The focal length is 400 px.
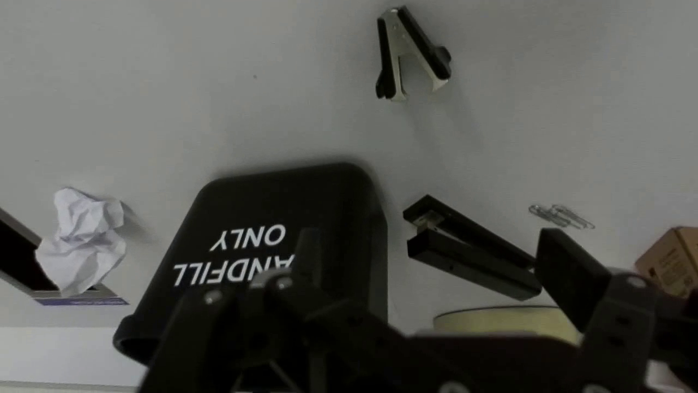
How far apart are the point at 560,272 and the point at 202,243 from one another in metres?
0.26

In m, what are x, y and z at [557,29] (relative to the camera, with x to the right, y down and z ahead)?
(0.128, -0.106, 0.250)

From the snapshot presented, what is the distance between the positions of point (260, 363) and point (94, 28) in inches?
11.23

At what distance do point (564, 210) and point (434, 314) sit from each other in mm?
248

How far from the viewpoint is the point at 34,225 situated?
1.587 ft

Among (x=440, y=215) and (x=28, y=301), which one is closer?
(x=440, y=215)

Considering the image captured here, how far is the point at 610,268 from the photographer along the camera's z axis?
42.0cm

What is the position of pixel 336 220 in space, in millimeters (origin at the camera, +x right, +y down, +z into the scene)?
(-12, 16, 293)

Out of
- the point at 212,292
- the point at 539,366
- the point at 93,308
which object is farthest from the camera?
the point at 93,308

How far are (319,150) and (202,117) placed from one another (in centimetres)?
10.0

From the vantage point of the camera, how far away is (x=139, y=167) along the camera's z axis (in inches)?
15.22

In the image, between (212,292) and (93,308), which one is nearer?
(212,292)

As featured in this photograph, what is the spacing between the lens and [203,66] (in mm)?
297

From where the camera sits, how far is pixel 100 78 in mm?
315

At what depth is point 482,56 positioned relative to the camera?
268mm

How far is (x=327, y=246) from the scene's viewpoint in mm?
277

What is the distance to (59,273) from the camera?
0.41 m

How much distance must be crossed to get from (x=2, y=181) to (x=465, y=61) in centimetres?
47.9

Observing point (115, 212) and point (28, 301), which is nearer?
point (115, 212)

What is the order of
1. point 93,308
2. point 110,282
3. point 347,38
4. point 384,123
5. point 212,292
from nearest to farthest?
point 212,292, point 347,38, point 384,123, point 110,282, point 93,308

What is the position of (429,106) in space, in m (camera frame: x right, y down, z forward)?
(0.058, -0.069, 0.302)

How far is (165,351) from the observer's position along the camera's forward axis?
3.46 inches

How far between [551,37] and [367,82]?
0.12 meters
